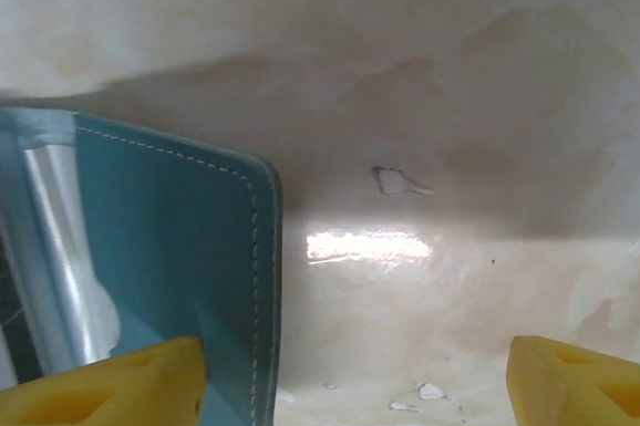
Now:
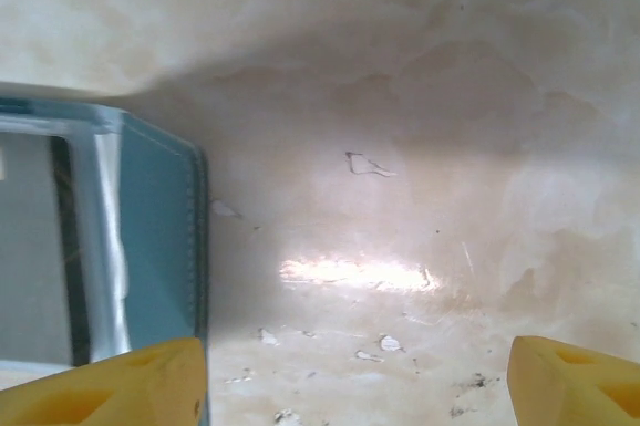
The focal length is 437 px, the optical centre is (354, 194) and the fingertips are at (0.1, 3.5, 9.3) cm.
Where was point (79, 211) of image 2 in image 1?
[10, 258]
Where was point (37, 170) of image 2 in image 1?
out of view
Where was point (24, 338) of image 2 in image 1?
out of view
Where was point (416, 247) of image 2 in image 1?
[466, 280]
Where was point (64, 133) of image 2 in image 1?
out of view
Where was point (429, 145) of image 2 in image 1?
[485, 153]
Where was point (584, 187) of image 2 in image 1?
out of view
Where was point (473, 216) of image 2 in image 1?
[539, 240]
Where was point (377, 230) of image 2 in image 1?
[415, 262]
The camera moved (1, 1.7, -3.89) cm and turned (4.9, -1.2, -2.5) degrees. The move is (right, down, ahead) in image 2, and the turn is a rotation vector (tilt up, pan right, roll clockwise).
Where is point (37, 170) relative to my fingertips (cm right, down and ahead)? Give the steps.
Same point in image 1: out of view, so can't triangulate
Depth ≈ 14.1 cm
Right of the camera ≈ -10.4 cm
Down from the camera ≈ -0.8 cm
From the fingertips = (right, down, depth) - fingertips = (-10.4, -0.8, 14.1) - (0.1, 3.5, 9.3) = (-10.5, -4.3, 4.8) cm
Would the fingertips close on that exact spot? no
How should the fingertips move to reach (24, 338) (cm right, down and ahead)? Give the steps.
Same point in image 1: out of view, so can't triangulate
Depth ≈ 15.9 cm
Right of the camera ≈ -12.2 cm
Down from the camera ≈ 5.3 cm
From the fingertips = (right, down, depth) - fingertips = (-12.2, 5.3, 15.9) - (0.1, 3.5, 9.3) = (-12.3, 1.8, 6.6) cm
Would the fingertips close on that exact spot? no
